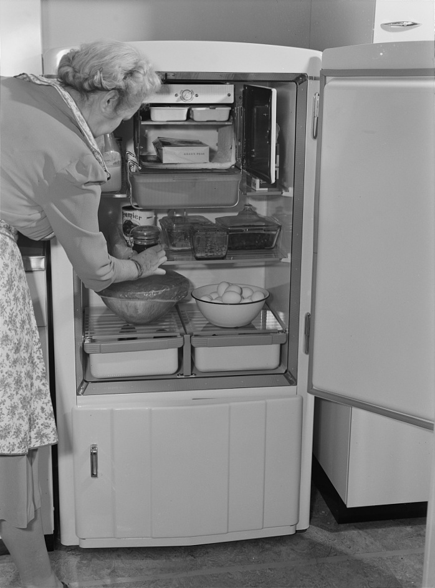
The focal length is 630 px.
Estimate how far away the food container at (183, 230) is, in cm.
193.7
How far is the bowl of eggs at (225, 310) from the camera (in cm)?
197.2
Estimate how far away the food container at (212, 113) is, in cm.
181.4
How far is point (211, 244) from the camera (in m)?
1.902
